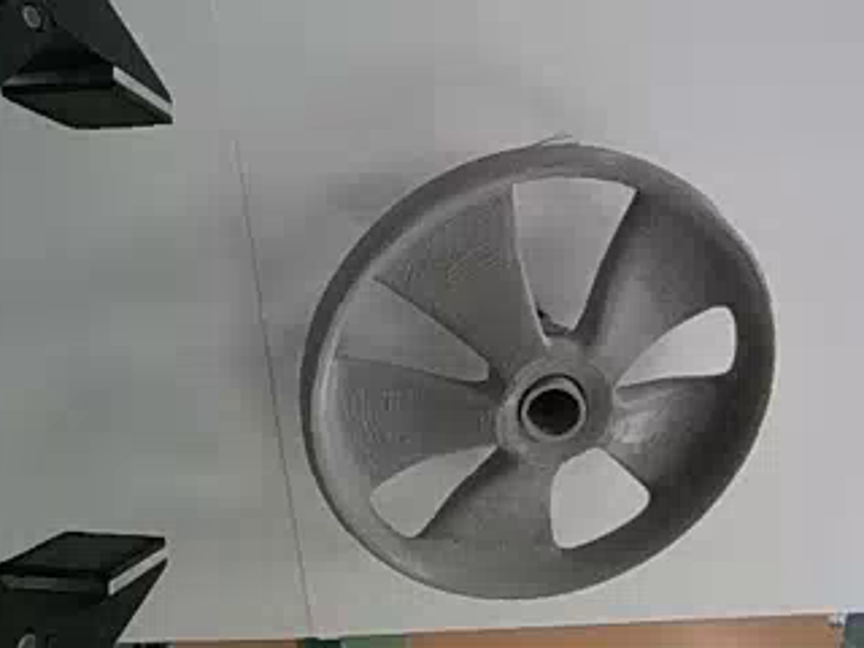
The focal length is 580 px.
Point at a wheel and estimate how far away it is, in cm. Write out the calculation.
Position in the image: (392, 414)
Opposite edges: (364, 545), (710, 199)
Apparent size = sqrt((710 - 364)^2 + (545 - 199)^2) = 489 px
Physical size ≈ 27.5 cm
Depth = focal length * physical size / apparent size = 580 * 27.5 / 489 = 32.6 cm
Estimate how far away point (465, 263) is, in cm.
32.0
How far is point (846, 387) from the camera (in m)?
0.460
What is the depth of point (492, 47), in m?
0.371
